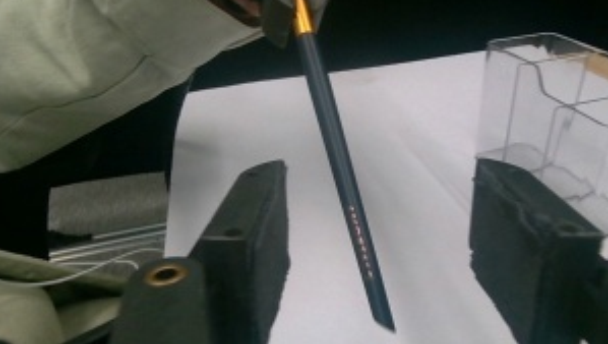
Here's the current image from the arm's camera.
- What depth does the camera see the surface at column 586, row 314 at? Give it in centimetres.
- around 6.6 centimetres
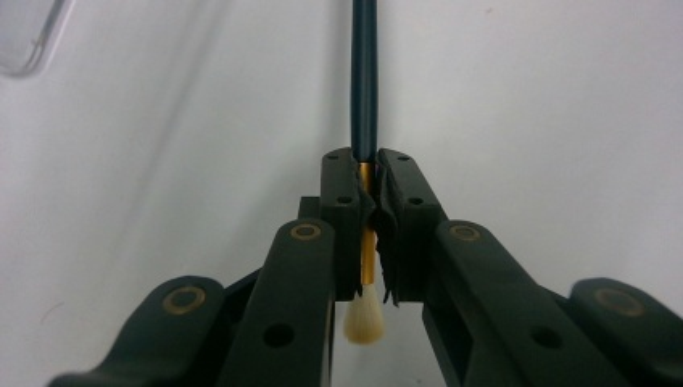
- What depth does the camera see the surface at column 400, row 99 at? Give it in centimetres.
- around 12.2 centimetres
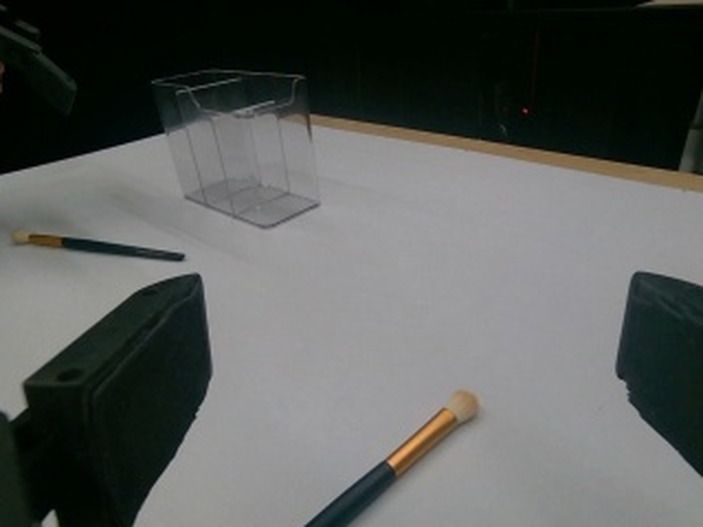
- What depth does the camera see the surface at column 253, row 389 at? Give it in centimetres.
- around 21.9 centimetres
